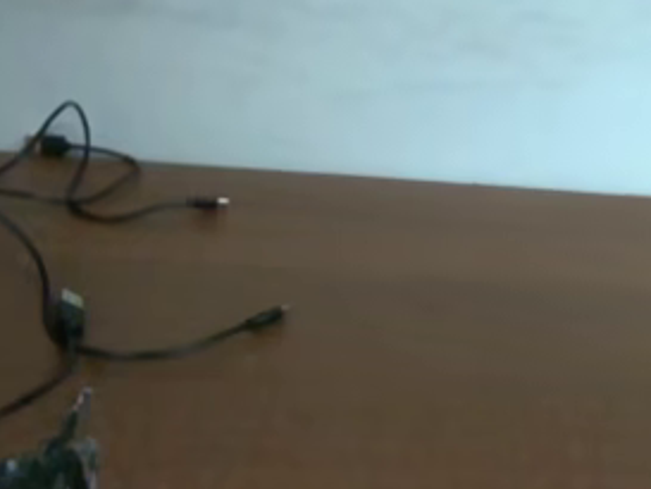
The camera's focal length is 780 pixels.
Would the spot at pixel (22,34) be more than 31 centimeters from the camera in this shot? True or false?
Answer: True.
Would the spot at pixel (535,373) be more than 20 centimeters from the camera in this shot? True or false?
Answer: True.
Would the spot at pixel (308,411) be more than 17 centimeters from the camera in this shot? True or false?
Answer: True.
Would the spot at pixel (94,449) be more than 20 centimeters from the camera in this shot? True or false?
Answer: True.
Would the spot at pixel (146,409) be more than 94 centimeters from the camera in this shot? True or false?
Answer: False.
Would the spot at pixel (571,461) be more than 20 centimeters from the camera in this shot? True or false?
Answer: True.
